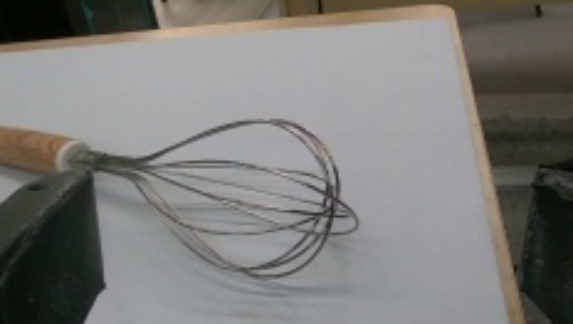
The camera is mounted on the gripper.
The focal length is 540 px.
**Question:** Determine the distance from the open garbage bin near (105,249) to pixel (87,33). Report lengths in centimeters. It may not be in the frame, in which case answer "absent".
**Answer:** absent

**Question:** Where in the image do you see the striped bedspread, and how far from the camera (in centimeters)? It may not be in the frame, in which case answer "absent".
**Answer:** absent

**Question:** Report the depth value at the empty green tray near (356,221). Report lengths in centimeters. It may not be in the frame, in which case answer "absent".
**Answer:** absent

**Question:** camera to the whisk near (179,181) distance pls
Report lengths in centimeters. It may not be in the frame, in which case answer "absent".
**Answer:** about 25.6 centimeters

